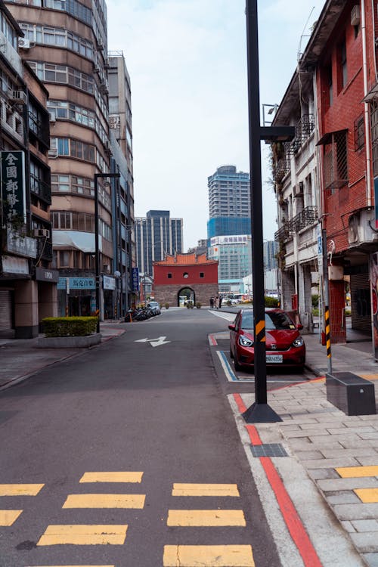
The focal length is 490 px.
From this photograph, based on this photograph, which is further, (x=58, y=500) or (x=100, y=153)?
(x=100, y=153)

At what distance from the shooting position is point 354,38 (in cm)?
1476

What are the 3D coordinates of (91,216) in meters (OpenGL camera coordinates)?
(-8.25, 5.68, -41.41)

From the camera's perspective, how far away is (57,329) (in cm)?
2047

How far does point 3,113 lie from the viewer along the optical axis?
23.5 meters

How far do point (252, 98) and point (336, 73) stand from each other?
1125 centimetres

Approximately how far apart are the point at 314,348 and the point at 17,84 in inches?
810

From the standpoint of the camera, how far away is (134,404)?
871 cm

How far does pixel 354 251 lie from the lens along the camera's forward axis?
1536 centimetres

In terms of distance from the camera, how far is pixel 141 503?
4477 millimetres

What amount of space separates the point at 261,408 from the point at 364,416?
158 cm

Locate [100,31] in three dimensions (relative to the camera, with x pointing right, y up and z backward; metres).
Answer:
(-8.97, 25.69, -49.66)

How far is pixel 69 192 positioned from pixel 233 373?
1232 inches

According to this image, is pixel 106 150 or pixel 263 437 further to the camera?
pixel 106 150

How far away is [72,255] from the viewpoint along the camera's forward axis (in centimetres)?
3959

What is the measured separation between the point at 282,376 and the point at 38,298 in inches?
859

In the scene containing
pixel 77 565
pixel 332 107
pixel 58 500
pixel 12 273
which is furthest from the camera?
pixel 12 273

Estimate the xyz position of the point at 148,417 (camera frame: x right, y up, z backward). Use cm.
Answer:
(-64, -213, -772)

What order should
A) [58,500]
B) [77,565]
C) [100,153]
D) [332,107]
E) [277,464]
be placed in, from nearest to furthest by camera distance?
[77,565] → [58,500] → [277,464] → [332,107] → [100,153]

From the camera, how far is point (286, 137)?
7605mm

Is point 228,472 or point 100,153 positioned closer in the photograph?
point 228,472

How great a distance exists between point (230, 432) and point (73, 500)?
2817 millimetres

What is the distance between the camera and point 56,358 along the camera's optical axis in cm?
1652
